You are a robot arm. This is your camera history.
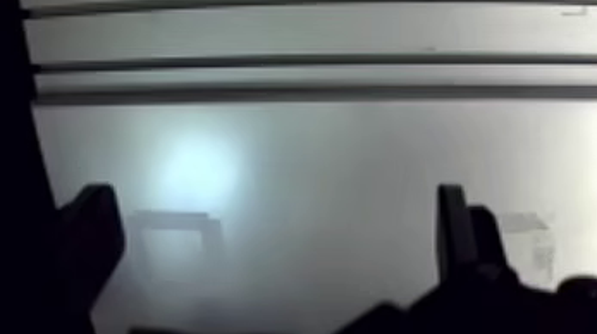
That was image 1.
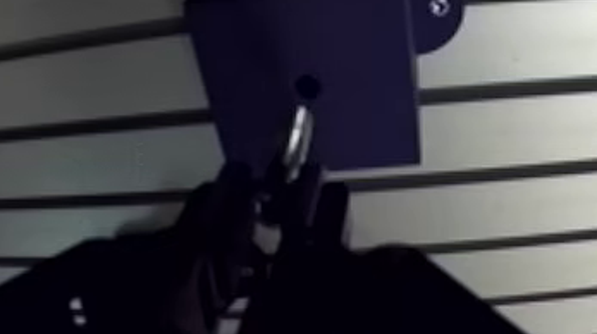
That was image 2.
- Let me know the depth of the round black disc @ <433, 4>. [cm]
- 26.4 cm
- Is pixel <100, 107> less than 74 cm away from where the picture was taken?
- Yes
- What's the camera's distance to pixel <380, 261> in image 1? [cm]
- 59.0 cm
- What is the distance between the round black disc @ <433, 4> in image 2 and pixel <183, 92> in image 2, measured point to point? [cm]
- 13.0 cm
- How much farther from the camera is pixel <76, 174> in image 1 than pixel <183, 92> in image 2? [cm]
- 26.0 cm
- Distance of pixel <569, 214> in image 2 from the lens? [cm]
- 33.7 cm
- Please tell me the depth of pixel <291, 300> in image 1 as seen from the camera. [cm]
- 62.2 cm
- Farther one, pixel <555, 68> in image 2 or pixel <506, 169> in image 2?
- Pixel <506, 169> in image 2
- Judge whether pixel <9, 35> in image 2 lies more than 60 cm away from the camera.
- No
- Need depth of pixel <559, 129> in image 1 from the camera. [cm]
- 50.8 cm
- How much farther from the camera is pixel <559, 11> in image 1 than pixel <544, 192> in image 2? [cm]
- 13.9 cm
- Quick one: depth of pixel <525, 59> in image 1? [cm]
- 49.6 cm
